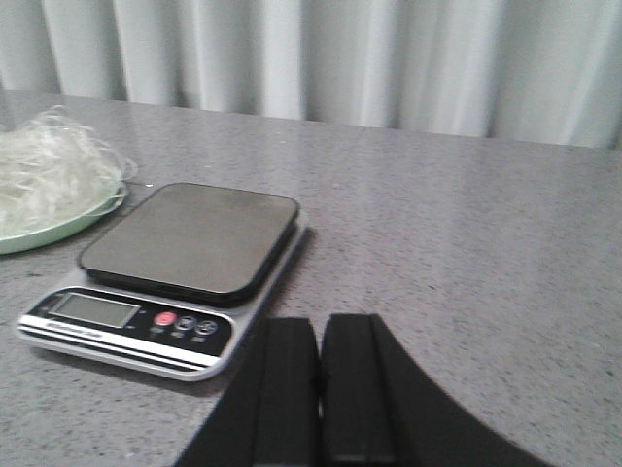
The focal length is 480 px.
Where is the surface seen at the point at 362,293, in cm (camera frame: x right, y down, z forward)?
(4.2, 5.5, 37.0)

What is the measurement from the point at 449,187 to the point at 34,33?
0.750m

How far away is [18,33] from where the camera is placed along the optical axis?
82.3 centimetres

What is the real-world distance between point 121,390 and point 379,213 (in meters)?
0.286

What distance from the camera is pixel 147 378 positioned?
0.297 m

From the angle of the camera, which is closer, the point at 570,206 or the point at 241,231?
the point at 241,231

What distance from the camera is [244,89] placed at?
768 millimetres

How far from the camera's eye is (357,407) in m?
0.081

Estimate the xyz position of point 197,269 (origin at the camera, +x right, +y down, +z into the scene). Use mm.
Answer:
(-78, 33, 339)

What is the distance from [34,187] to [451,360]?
1.209ft

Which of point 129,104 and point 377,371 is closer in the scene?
point 377,371

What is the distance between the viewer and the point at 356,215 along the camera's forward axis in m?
0.477

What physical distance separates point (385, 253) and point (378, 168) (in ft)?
0.600

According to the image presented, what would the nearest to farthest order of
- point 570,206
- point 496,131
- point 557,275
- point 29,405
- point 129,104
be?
point 29,405
point 557,275
point 570,206
point 496,131
point 129,104

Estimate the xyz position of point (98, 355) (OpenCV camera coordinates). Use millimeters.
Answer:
(-126, 80, 291)

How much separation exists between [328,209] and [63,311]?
10.14 inches

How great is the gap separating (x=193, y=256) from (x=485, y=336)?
0.703ft

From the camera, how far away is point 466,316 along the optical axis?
0.349m

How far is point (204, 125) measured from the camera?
2.318ft

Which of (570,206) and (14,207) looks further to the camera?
(570,206)

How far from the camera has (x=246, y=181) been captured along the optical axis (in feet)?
1.779

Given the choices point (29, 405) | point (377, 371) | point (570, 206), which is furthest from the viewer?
point (570, 206)

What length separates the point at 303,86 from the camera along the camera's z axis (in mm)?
707
